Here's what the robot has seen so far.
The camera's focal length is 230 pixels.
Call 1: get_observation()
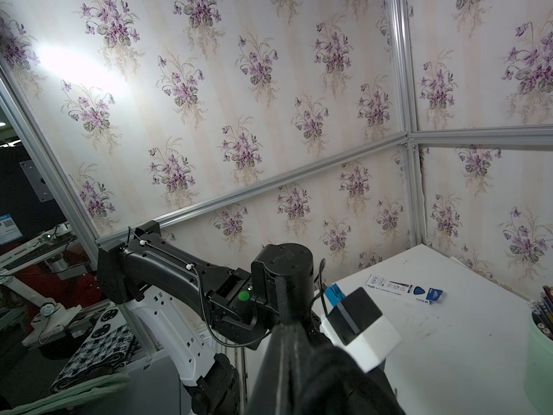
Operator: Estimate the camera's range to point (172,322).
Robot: 0.44 m
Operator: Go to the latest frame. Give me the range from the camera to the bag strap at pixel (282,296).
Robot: 0.25 m
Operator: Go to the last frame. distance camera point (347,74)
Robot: 0.70 m
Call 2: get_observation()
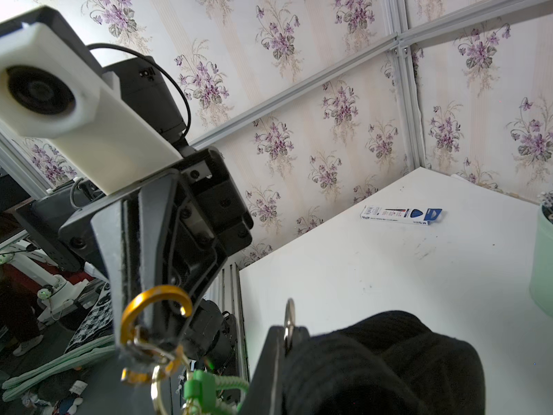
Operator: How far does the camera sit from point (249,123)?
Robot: 0.63 m
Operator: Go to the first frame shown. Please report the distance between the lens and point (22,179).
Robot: 0.67 m
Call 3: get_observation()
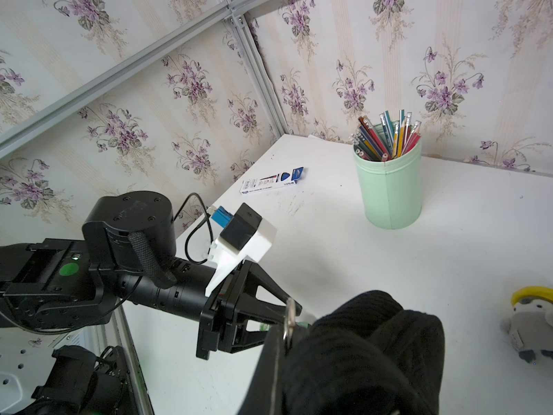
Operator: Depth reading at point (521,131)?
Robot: 0.40 m
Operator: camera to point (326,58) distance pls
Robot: 0.59 m
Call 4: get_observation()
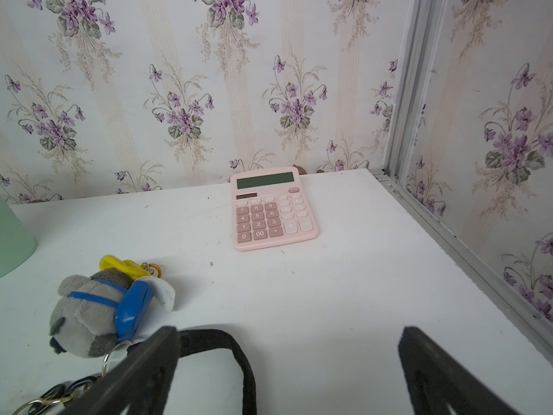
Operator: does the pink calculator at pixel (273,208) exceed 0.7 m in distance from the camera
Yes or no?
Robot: no
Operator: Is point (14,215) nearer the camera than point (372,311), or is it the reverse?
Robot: point (372,311)
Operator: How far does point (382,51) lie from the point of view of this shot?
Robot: 0.42 m
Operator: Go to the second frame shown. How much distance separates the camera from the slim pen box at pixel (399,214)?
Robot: 0.62 m
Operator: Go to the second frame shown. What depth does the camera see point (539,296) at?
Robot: 0.34 m
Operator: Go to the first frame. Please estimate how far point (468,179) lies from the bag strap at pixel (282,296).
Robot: 0.69 m
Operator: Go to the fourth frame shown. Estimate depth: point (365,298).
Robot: 0.24 m
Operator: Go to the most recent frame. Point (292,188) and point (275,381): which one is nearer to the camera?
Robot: point (275,381)
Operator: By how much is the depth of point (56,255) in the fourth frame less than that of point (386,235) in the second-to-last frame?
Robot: 0.10 m
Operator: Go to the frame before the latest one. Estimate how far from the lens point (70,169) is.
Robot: 0.56 m
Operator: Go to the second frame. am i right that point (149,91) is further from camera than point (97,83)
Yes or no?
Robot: yes
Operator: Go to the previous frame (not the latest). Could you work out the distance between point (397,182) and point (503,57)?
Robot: 0.26 m
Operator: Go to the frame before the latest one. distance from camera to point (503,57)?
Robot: 0.36 m
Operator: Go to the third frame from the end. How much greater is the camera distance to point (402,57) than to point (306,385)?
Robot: 0.59 m
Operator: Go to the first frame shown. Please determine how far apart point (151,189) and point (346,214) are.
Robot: 0.63 m
